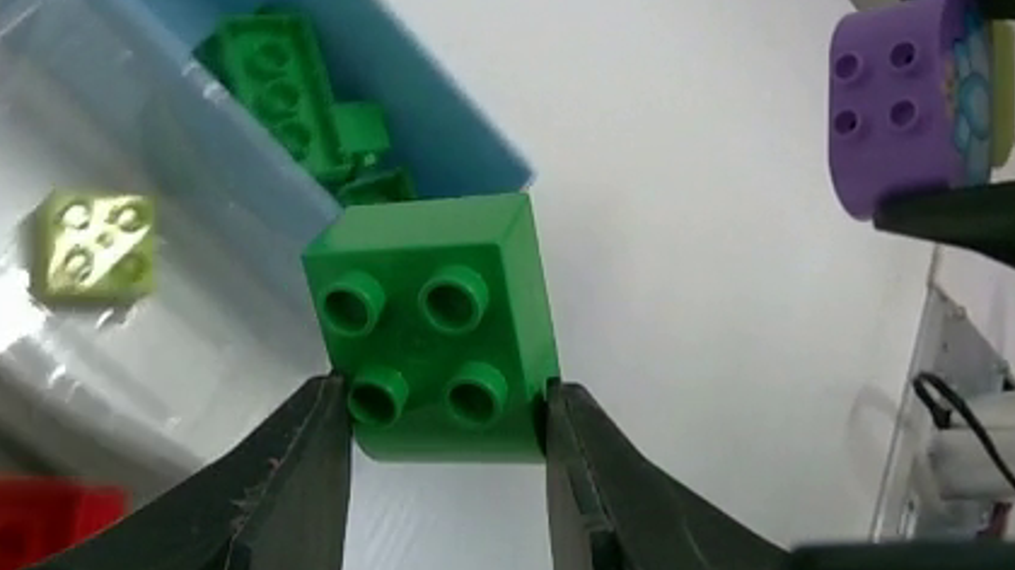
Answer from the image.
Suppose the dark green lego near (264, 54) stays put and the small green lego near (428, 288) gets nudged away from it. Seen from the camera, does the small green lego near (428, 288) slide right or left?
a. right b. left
a.

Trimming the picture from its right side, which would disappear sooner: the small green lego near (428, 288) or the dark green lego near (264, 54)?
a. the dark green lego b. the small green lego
b.

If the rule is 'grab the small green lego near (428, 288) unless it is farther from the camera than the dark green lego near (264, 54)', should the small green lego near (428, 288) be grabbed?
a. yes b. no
a.

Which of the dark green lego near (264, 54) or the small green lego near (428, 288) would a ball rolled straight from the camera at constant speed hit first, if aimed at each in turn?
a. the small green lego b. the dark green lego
a.

